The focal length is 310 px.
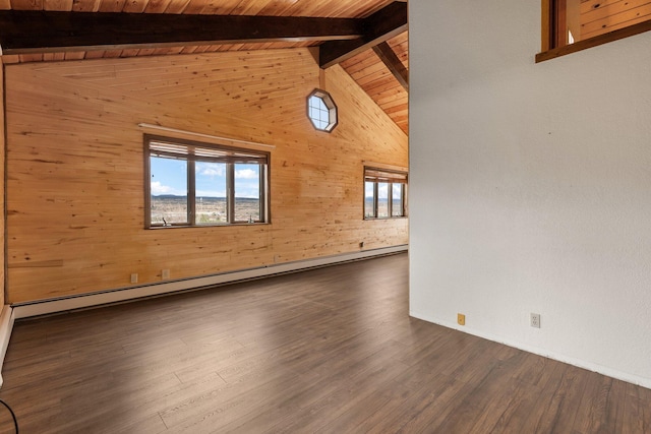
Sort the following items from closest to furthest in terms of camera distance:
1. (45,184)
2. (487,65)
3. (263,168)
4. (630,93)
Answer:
(630,93) < (487,65) < (45,184) < (263,168)

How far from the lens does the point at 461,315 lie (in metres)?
3.02

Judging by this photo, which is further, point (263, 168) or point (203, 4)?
point (263, 168)

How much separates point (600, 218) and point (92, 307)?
5144mm

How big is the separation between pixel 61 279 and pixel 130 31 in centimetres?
283

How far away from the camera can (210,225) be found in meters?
4.82

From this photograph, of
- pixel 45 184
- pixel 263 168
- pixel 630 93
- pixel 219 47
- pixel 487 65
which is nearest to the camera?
pixel 630 93

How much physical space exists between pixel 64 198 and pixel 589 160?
5.10 meters

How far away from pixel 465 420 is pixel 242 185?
4.52 m

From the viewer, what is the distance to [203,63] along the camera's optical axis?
4574 mm

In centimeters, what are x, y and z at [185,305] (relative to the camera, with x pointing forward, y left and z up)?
(385, 174, -110)

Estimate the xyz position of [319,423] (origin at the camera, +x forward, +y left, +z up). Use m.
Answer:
(1.74, 0.03, -1.16)

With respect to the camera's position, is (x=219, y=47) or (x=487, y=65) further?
(x=219, y=47)

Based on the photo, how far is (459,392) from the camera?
2021 mm

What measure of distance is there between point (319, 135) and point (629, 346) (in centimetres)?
532

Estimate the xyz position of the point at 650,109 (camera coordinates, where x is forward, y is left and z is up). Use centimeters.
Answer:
(205, -215, 71)

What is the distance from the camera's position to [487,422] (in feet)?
5.75

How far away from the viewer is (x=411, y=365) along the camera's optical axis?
2373 mm

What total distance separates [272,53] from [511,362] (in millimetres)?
5488

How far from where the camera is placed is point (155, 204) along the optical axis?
433 cm

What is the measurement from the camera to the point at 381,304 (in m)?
3.89

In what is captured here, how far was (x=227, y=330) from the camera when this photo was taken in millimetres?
3059

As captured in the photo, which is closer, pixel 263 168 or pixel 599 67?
pixel 599 67
